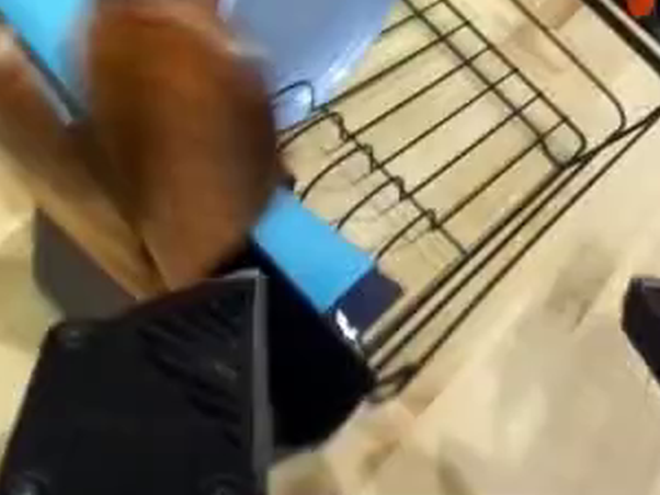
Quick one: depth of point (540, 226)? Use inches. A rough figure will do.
Looks like 23 inches.
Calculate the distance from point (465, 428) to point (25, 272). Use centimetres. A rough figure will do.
approx 26 centimetres
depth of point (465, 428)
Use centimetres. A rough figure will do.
Somewhere near 47 centimetres.
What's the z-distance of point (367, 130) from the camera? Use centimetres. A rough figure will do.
Roughly 56 centimetres.
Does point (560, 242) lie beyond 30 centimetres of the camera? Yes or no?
Yes.
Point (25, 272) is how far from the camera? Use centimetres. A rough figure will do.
That's 40 centimetres.
